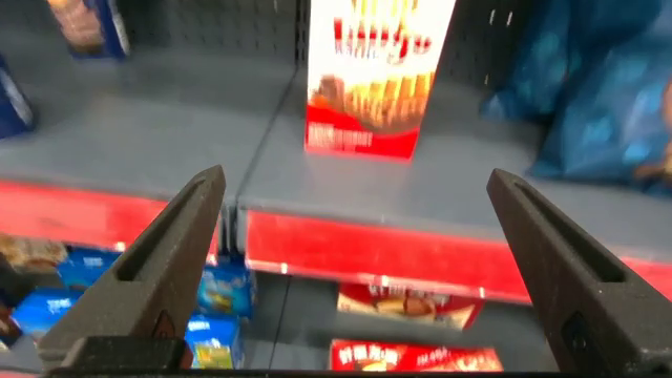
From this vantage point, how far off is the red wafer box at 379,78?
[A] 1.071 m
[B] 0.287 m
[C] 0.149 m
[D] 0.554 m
[B]
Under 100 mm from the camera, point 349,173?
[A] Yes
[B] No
[B]
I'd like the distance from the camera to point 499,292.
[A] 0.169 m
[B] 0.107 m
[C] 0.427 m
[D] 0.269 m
[D]
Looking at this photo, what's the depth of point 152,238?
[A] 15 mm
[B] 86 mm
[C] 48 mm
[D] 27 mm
[B]
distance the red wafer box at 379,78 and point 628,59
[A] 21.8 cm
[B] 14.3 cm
[A]
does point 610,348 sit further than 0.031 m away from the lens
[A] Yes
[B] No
[A]
